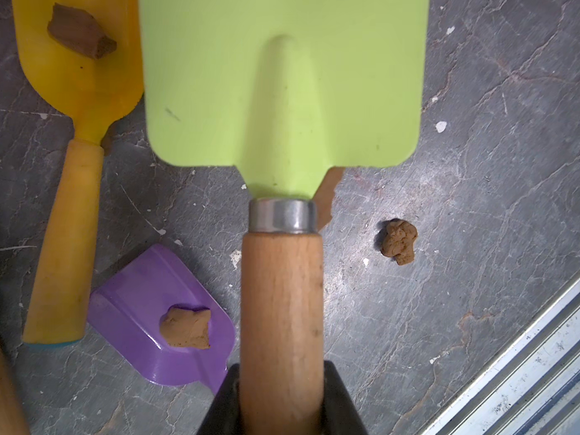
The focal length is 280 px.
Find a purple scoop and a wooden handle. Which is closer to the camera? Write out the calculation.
Purple scoop: at (159, 317), depth ≈ 18.3 cm
Wooden handle: at (280, 296), depth ≈ 6.3 cm
Depths: 6.3 < 18.3
Closer to the camera: wooden handle
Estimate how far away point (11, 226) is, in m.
0.18
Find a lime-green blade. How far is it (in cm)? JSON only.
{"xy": [284, 80], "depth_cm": 6.8}
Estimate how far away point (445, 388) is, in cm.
21.3
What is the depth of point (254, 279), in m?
0.07
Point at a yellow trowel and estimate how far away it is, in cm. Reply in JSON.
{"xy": [78, 71], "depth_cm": 16.0}
